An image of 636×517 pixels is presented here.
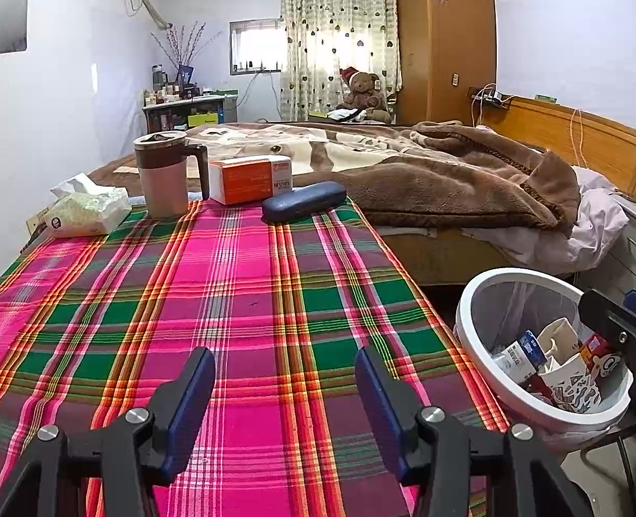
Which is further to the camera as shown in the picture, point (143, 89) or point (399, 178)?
point (143, 89)

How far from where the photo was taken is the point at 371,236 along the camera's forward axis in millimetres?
425

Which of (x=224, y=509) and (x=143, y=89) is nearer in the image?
(x=224, y=509)

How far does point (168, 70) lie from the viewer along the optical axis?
227.3 centimetres

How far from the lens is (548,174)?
0.83m

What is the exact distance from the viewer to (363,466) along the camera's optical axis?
163 mm

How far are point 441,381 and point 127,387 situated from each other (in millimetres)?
242

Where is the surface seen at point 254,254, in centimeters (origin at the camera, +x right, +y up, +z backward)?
(-7.6, 0.5, -37.9)

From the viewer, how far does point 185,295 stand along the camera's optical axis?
30.4cm

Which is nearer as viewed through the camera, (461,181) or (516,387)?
(516,387)

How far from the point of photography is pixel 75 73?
1.21 metres

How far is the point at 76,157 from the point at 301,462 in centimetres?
196.6

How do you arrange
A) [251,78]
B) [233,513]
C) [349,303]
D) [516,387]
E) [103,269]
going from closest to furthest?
[233,513], [516,387], [349,303], [103,269], [251,78]

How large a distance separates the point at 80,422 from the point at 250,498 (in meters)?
0.14

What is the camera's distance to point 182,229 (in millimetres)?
436

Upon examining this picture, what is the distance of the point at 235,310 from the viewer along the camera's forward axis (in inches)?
11.39

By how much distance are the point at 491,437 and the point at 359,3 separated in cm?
306.9

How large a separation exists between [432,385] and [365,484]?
0.09m

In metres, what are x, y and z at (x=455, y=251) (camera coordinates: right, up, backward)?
(0.355, 0.021, -0.769)

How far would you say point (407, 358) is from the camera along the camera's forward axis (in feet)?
0.79

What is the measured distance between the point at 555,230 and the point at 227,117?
7.910ft

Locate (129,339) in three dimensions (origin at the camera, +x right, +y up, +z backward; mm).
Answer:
(-167, -72, -242)

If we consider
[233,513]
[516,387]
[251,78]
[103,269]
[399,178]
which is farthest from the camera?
[251,78]
